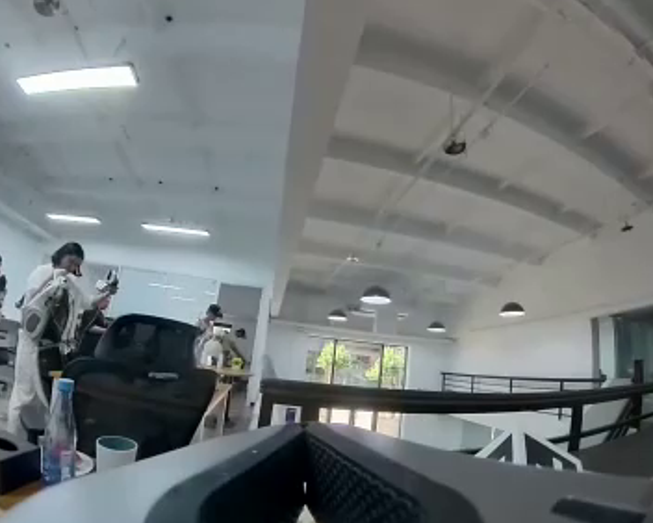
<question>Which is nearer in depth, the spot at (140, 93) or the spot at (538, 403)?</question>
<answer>spot at (538, 403)</answer>
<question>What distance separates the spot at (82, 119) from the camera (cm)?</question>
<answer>280</answer>
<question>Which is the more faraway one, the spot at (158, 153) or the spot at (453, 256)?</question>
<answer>spot at (453, 256)</answer>
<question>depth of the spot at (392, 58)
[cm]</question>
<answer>221</answer>
